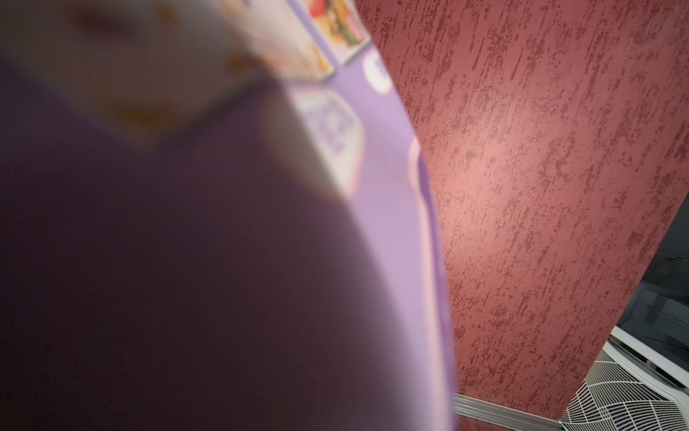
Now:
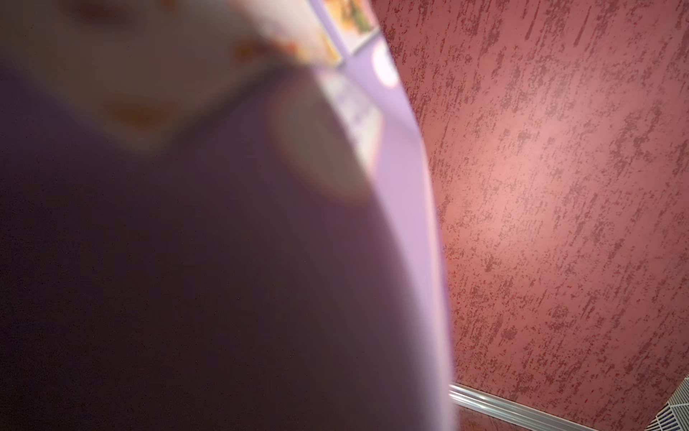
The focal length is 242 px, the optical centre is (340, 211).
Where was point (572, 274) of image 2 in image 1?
[509, 277]
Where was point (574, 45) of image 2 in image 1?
[510, 79]
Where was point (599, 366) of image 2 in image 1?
[530, 357]
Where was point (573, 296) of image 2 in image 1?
[510, 297]
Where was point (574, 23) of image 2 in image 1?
[510, 60]
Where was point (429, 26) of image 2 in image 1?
[390, 48]
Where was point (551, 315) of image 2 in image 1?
[493, 314]
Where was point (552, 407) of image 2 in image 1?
[494, 396]
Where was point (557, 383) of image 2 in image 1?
[498, 375]
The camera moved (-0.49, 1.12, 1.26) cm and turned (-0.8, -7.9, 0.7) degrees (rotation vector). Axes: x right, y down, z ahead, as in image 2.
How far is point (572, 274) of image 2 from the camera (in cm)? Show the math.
Same point in image 1: (509, 277)
Lens distortion: small
Without the rotation = (509, 277) rotated by (0.8, 7.9, -0.7) degrees = (564, 278)
Parallax in x = 564 - 572 = -8 px, too small to triangulate
Depth by eye ≈ 55.8 cm
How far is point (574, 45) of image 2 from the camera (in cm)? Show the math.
Same point in image 1: (510, 79)
Lens distortion: small, but non-square pixels can throw off triangulation
Depth by eye ≈ 46.7 cm
